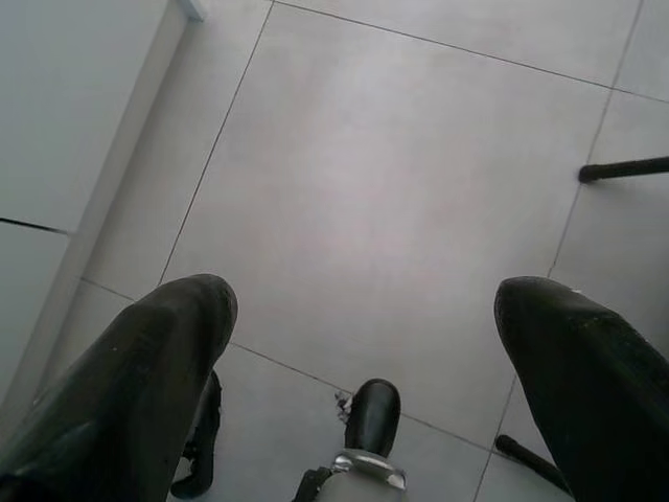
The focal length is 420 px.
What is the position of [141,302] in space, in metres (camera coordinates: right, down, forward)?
(-0.035, 0.010, 0.077)

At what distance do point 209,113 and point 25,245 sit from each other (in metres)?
0.334

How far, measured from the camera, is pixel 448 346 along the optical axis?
2.009 ft

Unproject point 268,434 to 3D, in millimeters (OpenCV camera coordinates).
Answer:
(-101, 285, 640)

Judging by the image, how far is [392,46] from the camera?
67.2 centimetres

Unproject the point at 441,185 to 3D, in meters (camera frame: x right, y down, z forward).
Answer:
(0.162, -0.092, 0.639)

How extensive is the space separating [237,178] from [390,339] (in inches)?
13.85

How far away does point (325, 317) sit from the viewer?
2.112 feet

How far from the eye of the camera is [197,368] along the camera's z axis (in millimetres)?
81

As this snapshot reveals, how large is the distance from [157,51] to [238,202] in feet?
0.975

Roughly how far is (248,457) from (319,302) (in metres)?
0.257

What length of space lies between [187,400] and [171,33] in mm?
798

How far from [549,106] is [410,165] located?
22.9 centimetres

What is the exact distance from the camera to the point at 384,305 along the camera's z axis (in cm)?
63.2

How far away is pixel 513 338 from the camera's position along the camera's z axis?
93mm

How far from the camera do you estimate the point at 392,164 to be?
0.652m

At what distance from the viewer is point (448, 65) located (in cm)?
65.9

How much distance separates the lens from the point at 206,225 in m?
0.693
